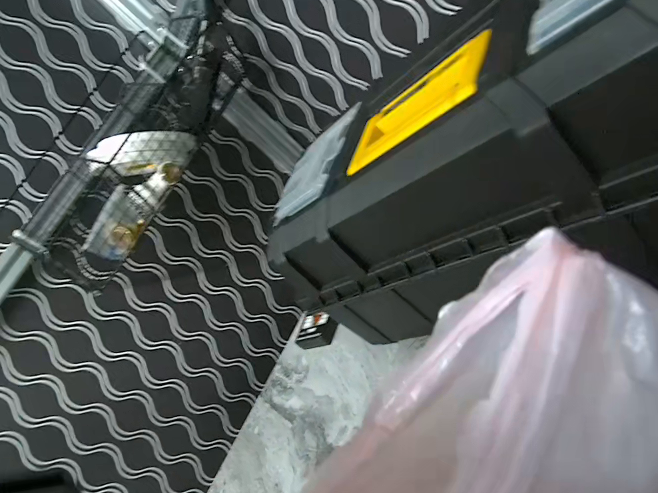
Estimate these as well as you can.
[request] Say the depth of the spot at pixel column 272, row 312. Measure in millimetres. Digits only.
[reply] 772
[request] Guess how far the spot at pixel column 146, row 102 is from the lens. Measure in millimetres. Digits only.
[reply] 665
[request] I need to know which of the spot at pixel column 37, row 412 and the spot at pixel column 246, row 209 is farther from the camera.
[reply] spot at pixel column 246, row 209
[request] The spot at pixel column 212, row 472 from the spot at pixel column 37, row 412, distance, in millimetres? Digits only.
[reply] 274
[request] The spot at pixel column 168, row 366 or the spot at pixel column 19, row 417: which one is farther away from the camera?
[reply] spot at pixel column 168, row 366
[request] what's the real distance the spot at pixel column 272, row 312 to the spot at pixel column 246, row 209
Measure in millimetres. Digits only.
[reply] 173
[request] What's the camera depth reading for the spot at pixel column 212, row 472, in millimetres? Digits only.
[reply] 680
